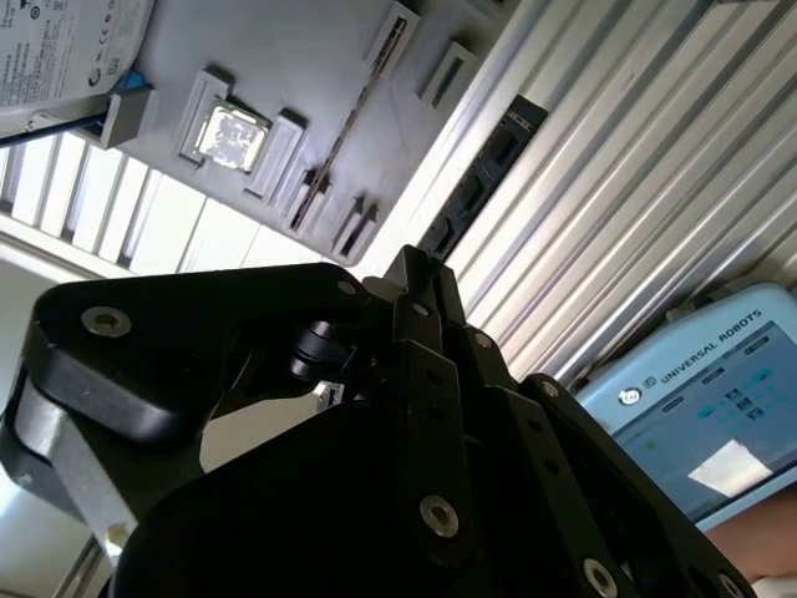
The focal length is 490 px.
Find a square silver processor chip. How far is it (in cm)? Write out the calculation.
Pixel: (233, 133)
Opposite edges: (219, 164), (244, 112)
Apparent size = √((244 − 219)² + (164 − 112)²) = 58 px
Physical size ≈ 3.5 cm
Distance = focal length × physical size / apparent size = 490 × 3.5 / 58 = 29.6 cm
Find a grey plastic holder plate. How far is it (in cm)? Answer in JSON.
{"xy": [294, 62], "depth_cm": 28.1}
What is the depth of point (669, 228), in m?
0.342
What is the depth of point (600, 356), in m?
0.396
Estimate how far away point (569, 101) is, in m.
0.300
